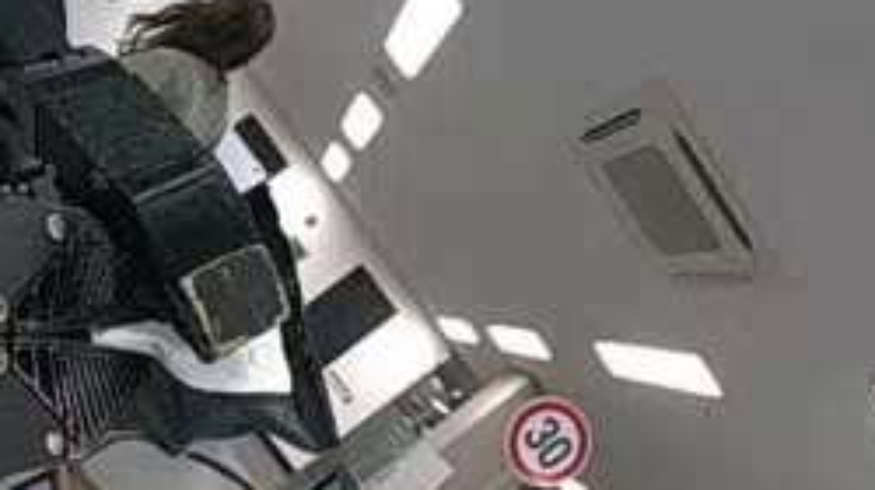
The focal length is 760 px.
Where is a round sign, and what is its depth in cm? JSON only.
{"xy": [547, 442], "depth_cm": 380.4}
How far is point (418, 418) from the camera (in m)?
8.580
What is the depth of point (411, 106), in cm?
513.8
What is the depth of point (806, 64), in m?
2.285
